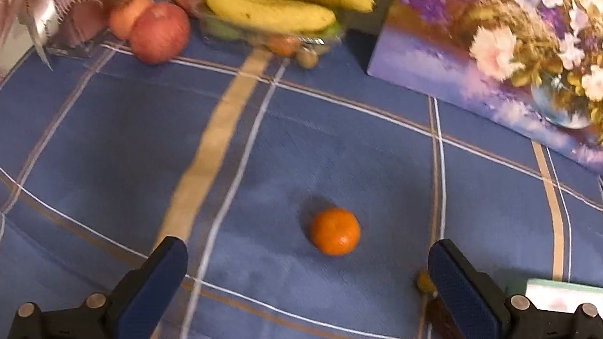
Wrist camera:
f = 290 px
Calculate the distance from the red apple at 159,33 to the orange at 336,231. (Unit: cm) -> Approximately 27.7 cm.
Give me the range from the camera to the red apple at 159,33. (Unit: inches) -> I'd say 10.9 in.
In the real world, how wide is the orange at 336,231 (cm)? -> Close to 3.8 cm.
